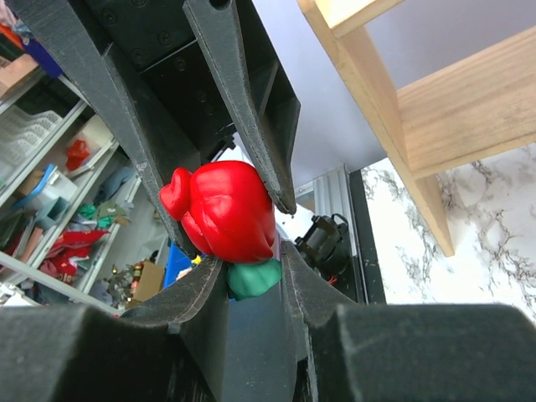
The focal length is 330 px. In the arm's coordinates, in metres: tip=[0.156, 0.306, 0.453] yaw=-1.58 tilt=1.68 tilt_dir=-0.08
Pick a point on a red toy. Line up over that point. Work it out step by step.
Red toy: at (222, 204)
Spot straight below the gripper: below the picture
Gap right in the picture ≈ 0.016 m
Gap up in the picture ≈ -0.019 m, ignoring height (the point only appears above the landing spot because of the viewpoint)
Picture right, in the arm's axes = (cos(yaw), sin(yaw)) = (cos(-1.58), sin(-1.58)) = (-0.009, -1.000)
Picture up, in the arm's axes = (-sin(yaw), cos(yaw)) = (1.000, -0.009)
Move = gap right * picture right + gap up * picture up = 0.016 * (-0.009, -1.000) + (-0.019) * (1.000, -0.009) = (-0.019, -0.016) m
Target = tip + move = (0.156, 0.306) + (-0.019, -0.016) = (0.137, 0.290) m
Length of the move = sqrt((-0.019)^2 + (-0.016)^2) = 0.025 m
Already lined up (within 0.02 m)? 0.025 >= 0.02, so no
